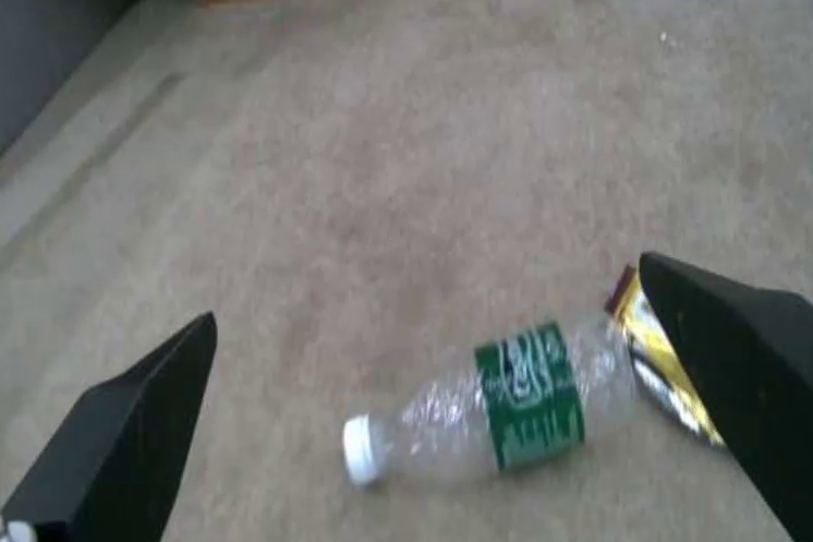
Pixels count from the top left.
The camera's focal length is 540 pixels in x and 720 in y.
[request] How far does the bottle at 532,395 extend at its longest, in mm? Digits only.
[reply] 176
